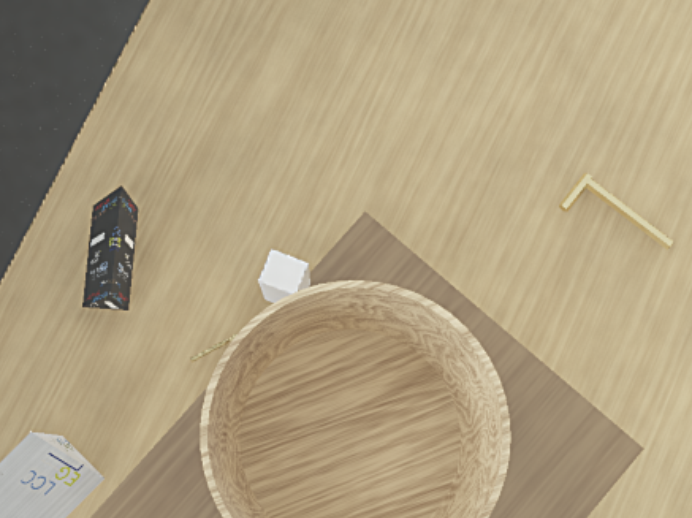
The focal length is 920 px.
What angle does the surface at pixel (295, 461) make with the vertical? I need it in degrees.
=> 90 degrees
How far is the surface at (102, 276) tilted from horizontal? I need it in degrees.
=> 59 degrees
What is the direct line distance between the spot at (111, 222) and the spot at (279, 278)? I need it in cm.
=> 13.1 centimeters
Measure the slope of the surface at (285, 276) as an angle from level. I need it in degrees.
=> 0 degrees
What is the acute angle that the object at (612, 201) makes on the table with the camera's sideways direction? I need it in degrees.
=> 39 degrees
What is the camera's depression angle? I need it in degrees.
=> 77 degrees
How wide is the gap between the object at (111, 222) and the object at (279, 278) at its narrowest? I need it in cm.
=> 10.1 centimeters
